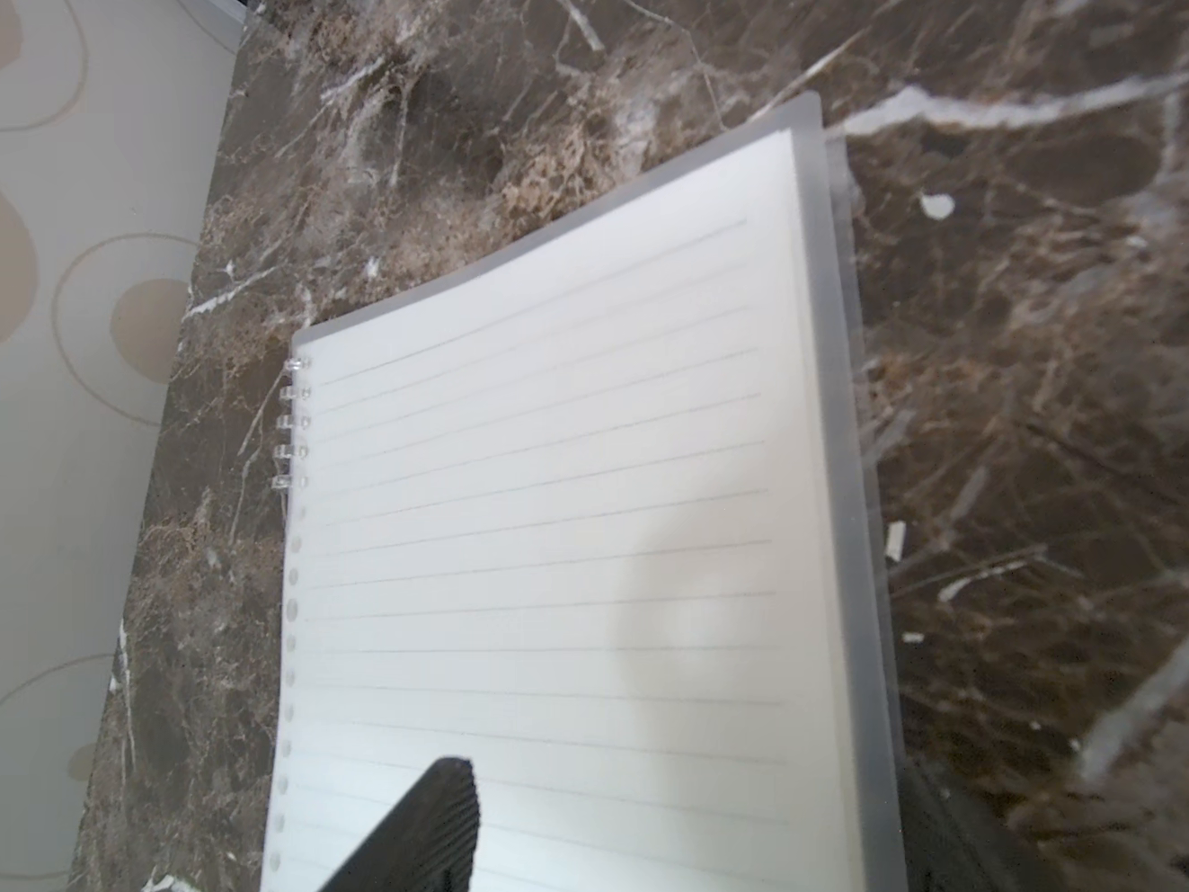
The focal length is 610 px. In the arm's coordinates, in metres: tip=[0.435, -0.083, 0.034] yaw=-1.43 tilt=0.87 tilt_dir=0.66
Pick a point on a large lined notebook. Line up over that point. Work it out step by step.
Large lined notebook: pixel (578, 595)
Going straight down, the gripper lands at: (738, 766)
Gap right in the picture: about -0.039 m
Gap up in the picture: about 0.030 m
Picture right, in the arm's axes = (cos(yaw), sin(yaw)) = (cos(-1.43), sin(-1.43)) = (0.140, -0.990)
Picture up, in the arm's axes = (-sin(yaw), cos(yaw)) = (0.990, 0.140)
Move = gap right * picture right + gap up * picture up = -0.039 * (0.140, -0.990) + 0.030 * (0.990, 0.140) = (0.024, 0.043) m
New position = tip + move = (0.435, -0.083) + (0.024, 0.043) = (0.459, -0.040) m
Distance to move = sqrt(0.024^2 + 0.043^2) = 0.049 m
Lined up to begin with (within 0.02 m)? 0.049 >= 0.02, so no
